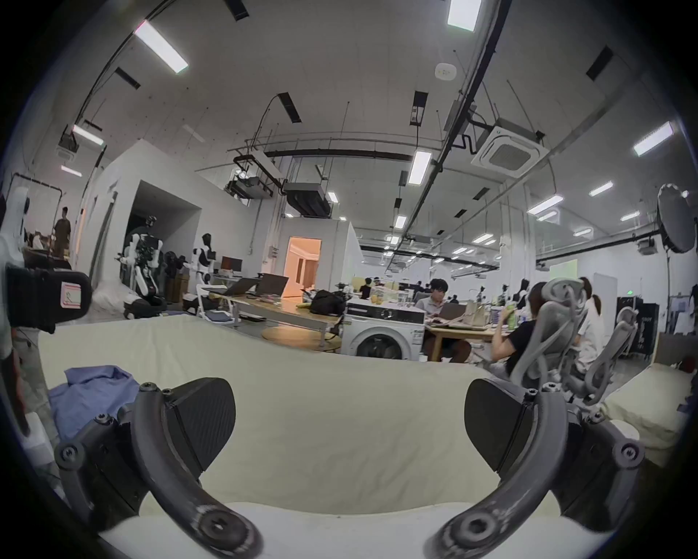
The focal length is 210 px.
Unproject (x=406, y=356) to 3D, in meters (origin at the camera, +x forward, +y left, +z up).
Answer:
(1.413, -0.427, -0.559)

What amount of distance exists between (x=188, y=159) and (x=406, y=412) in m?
8.388

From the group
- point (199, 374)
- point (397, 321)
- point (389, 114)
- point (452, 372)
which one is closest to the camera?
point (199, 374)

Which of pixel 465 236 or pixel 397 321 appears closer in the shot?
pixel 397 321

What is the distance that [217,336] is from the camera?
3.155 ft

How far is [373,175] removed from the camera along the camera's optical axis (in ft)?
23.450

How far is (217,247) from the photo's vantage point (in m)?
4.844

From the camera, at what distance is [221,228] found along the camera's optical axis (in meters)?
4.897

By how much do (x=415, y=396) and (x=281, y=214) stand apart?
6.949 meters

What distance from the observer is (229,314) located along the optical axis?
2115 millimetres

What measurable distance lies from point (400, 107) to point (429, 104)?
2.334 ft

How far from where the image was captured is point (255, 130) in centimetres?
489.9

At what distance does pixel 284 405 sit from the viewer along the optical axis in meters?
0.516

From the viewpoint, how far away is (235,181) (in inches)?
197.23

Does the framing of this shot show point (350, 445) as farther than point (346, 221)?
No

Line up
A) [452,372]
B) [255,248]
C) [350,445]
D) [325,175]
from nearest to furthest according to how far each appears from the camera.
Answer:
[350,445] → [452,372] → [255,248] → [325,175]

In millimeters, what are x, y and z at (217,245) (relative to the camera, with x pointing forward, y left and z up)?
(4841, 3549, 939)

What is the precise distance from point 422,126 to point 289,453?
6191 millimetres

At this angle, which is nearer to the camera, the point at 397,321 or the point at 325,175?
the point at 397,321

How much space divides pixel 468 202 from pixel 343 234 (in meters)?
5.632

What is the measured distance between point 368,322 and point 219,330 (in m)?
0.996

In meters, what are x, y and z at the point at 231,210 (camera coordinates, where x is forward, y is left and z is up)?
(5.181, 3.401, 1.999)

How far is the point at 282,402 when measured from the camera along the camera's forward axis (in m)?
0.528
